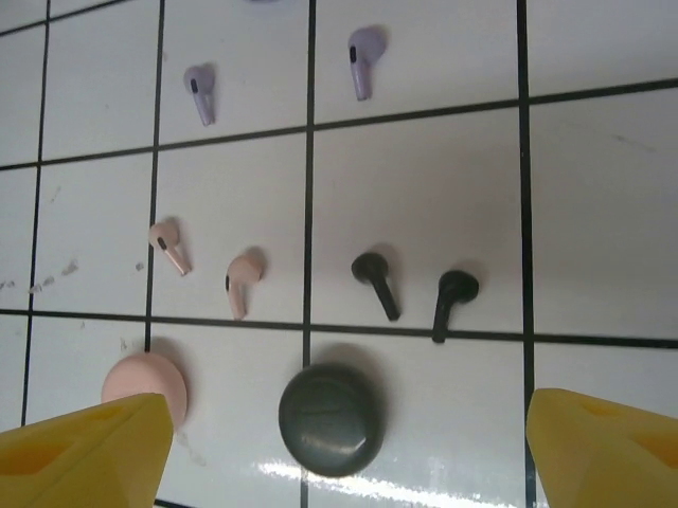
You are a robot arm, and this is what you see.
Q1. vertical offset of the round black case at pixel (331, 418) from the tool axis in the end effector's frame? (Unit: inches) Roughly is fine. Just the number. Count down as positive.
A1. 3

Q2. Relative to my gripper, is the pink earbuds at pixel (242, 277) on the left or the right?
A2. left

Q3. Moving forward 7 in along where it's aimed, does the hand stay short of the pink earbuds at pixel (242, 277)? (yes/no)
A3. No.

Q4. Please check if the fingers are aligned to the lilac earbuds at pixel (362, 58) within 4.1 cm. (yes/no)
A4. No.

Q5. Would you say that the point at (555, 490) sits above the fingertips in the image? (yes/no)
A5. No.

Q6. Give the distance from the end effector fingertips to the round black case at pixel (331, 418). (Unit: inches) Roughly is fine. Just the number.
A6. 4

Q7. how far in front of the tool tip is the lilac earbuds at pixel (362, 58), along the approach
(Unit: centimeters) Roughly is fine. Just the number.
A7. 15

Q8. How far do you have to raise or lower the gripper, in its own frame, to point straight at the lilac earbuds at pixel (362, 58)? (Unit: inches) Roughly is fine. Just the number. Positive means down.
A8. -3

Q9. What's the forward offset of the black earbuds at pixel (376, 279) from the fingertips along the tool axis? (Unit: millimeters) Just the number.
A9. 94

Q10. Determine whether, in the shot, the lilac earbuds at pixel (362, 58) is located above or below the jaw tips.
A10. Above.

